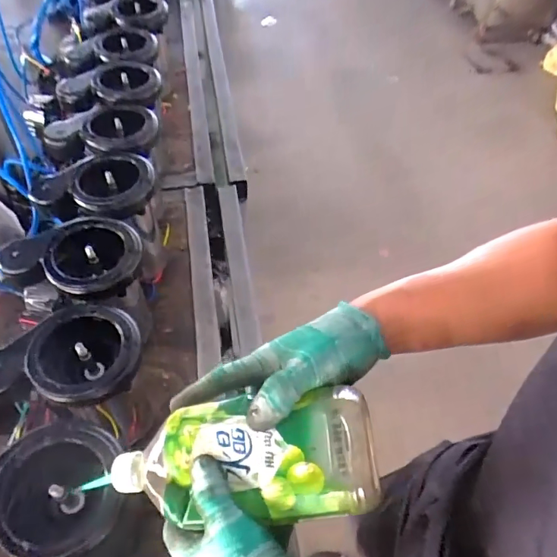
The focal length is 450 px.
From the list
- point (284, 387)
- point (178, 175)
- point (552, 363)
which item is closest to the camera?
point (552, 363)

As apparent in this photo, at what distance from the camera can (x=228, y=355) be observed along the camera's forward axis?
1.299m

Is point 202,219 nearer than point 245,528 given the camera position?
No

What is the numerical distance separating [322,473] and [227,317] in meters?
0.980

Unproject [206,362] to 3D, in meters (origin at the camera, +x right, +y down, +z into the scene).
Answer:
(-0.106, 0.124, 0.661)

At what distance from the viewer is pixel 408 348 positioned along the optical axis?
40.8 centimetres

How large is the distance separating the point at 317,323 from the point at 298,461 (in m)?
0.115

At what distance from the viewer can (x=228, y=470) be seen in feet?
1.109

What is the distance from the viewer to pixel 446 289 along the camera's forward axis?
1.319ft

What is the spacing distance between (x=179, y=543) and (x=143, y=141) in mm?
564

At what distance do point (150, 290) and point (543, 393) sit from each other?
595mm

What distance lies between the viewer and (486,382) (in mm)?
756

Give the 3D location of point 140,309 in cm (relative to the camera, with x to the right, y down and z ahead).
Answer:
(-21.9, 5.0, 70.9)

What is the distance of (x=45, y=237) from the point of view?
0.553 m

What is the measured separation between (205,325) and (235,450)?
375 millimetres

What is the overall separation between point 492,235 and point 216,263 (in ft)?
7.181

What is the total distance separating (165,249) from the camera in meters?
0.791

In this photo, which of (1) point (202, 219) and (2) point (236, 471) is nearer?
(2) point (236, 471)

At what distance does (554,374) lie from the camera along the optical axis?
27.9cm

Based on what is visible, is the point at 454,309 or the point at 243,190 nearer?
the point at 454,309

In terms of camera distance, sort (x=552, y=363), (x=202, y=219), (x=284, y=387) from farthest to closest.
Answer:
(x=202, y=219), (x=284, y=387), (x=552, y=363)

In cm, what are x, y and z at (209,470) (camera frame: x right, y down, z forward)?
(-5.1, 14.3, 33.2)

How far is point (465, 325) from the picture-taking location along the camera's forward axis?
1.344ft
